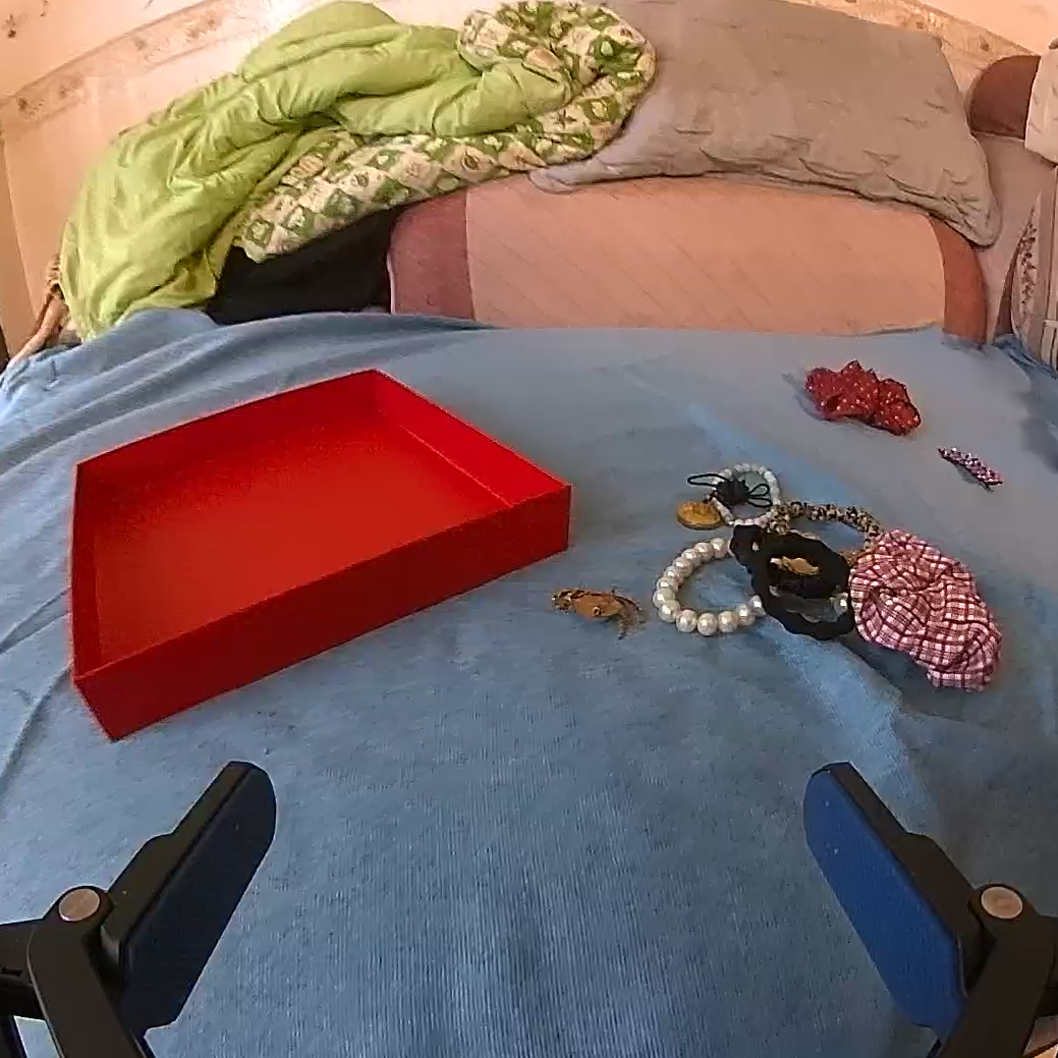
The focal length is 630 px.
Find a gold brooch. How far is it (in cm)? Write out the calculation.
Pixel: (598, 606)
Endpoints: (558, 590), (639, 621)
Apparent size = √((639 - 558)² + (621 - 590)²) = 87 px
True size ≈ 3.9 cm
Depth = focal length × true size / apparent size = 630 × 3.9 / 87 = 28.2 cm
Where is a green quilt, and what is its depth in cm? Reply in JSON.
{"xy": [323, 151], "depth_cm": 62.4}
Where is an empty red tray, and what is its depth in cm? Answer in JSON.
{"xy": [302, 527], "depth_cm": 32.7}
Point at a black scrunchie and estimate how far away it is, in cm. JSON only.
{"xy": [796, 578], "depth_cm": 26.7}
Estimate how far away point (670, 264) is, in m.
0.653
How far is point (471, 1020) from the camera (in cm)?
14.1
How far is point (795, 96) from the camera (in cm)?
57.2
